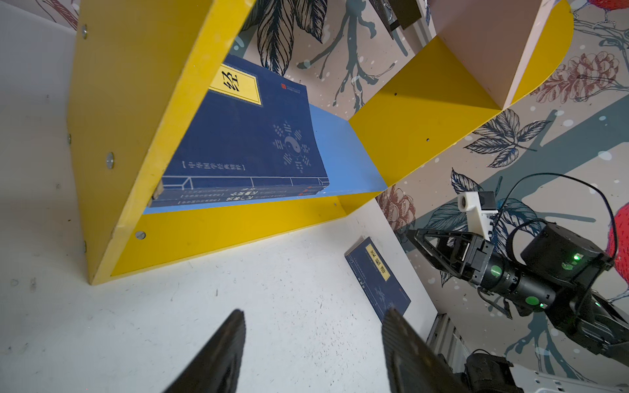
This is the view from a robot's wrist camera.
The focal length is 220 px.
Input: Would an arrow drawn from the gripper pointing toward the yellow label near (232,82) aim to the left or right? Answer in JSON.
Output: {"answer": "left"}
Input: With pixel x growing to the right, is the shelved navy book near (247,152)'s x-coordinate smaller or larger than the gripper's in the camera image? Answer in JSON.
Output: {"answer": "smaller"}
